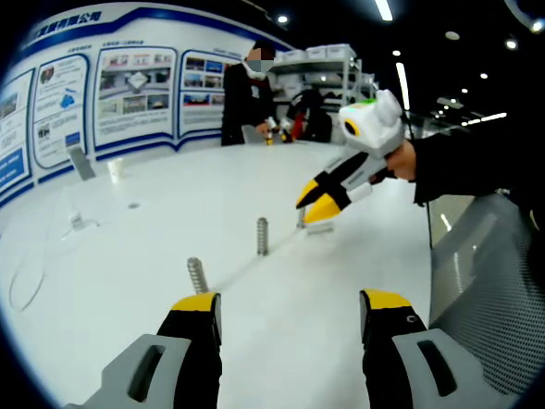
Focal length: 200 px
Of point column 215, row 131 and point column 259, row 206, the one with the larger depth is point column 215, row 131.
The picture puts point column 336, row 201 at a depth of 9.5 in.
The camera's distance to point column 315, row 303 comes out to 7.9 in.
